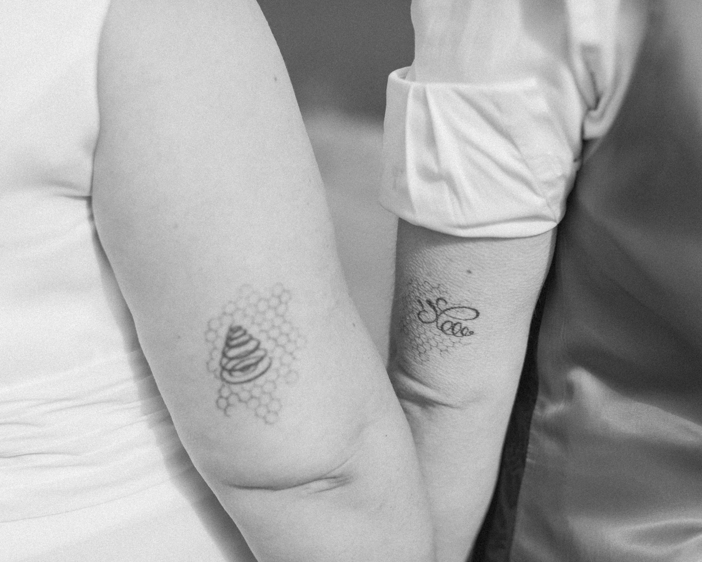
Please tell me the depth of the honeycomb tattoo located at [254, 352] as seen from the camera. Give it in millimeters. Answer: roughly 494 mm
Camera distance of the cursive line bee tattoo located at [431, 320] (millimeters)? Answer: roughly 585 mm
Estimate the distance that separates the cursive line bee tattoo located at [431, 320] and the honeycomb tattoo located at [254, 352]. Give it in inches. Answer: roughly 5.1 in
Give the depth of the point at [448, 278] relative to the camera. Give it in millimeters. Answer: roughly 566 mm
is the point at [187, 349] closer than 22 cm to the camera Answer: no
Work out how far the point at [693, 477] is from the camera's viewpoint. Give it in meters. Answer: roughly 0.516 m
